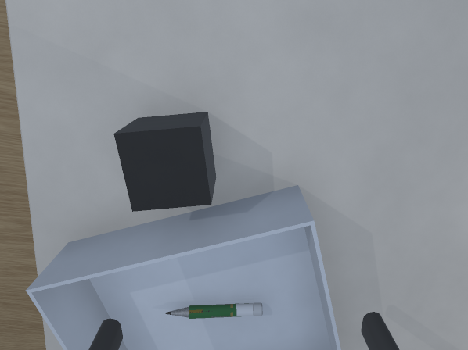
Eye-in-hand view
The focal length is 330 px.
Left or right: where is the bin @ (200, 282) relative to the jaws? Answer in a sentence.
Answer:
For the bin @ (200, 282), it's left.
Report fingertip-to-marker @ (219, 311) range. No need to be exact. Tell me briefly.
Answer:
approx 22 cm
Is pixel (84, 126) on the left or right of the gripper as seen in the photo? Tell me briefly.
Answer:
From what I can see, left.
